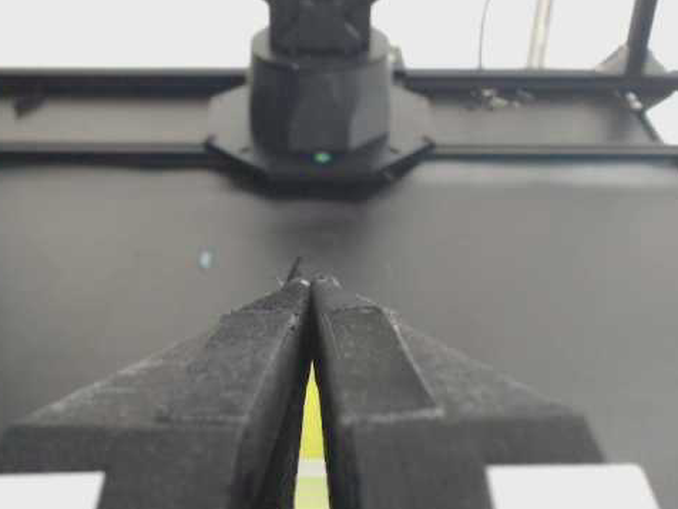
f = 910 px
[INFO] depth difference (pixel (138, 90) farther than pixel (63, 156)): 13.8 centimeters.
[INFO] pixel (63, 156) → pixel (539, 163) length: 40.3 centimeters.
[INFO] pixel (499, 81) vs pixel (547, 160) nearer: Pixel (547, 160).
